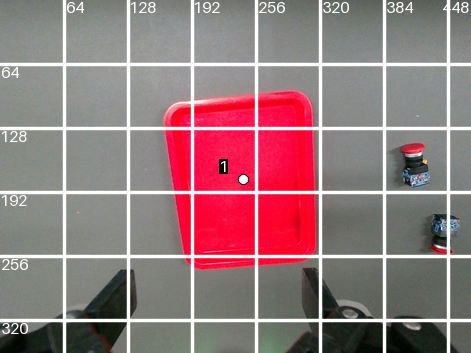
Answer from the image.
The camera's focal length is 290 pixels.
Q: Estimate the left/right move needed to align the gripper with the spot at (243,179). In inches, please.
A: Right: 0.9 in.
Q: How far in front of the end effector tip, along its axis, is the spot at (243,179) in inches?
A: Roughly 15.8 in.
